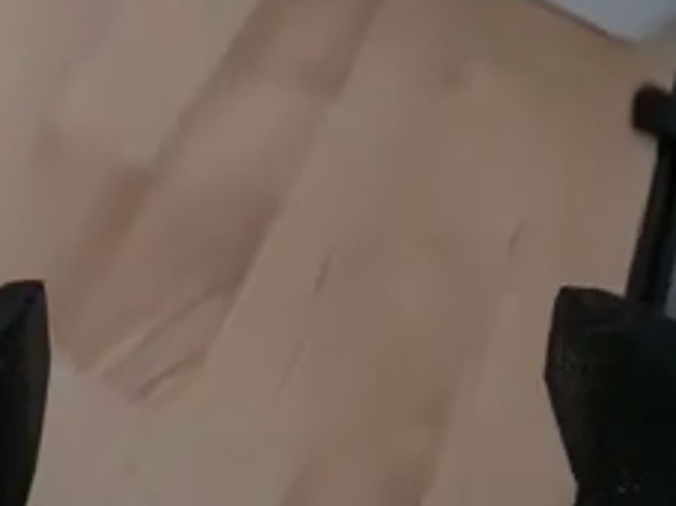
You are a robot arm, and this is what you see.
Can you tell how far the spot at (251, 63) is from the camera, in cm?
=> 39.8 cm.
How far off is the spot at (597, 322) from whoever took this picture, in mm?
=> 97 mm.
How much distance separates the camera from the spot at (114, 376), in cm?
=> 32.7 cm.
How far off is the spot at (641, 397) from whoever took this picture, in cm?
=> 9.0 cm.
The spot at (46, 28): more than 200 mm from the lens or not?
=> Yep.
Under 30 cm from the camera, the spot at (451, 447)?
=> Nope.
